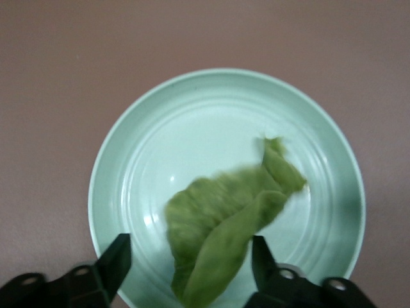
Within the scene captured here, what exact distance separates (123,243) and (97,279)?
0.04 m

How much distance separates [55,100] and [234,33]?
0.18 m

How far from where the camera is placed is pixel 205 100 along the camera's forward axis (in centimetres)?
21.8

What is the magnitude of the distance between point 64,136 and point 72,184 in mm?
45

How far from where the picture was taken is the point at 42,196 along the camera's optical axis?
20.6 cm

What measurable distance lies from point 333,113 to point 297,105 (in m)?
0.04

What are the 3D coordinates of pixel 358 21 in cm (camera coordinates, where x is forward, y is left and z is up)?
(25.3, -15.6, 13.9)

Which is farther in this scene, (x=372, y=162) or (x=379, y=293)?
(x=372, y=162)

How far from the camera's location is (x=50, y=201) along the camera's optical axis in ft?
0.67

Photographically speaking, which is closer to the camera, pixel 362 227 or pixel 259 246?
pixel 259 246

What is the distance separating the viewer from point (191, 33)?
0.25 metres

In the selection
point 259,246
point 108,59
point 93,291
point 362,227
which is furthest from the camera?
point 108,59

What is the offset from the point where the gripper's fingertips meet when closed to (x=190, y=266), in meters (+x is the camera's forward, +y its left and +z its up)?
(0.004, 0.001, -0.012)

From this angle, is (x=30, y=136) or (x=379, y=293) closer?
(x=379, y=293)

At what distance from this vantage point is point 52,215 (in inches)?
7.95

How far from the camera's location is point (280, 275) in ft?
0.36

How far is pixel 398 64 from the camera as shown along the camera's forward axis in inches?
9.36

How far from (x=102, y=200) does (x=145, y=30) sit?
6.93 inches

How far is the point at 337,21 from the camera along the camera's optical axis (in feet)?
0.83

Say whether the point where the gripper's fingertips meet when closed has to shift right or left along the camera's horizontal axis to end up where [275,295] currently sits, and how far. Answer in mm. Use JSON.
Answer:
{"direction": "right", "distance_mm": 36}

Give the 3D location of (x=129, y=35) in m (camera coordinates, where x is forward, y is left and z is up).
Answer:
(0.251, 0.079, 0.123)

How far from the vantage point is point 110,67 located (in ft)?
0.79

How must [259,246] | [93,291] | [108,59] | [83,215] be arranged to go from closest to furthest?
1. [93,291]
2. [259,246]
3. [83,215]
4. [108,59]

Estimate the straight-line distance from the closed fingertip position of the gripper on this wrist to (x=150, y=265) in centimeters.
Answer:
3.9

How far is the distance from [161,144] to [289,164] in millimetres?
107

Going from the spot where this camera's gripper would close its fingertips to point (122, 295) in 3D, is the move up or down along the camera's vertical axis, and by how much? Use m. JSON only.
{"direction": "down", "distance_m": 0.027}

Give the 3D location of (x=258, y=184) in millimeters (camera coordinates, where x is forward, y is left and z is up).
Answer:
(191, -40, -21)
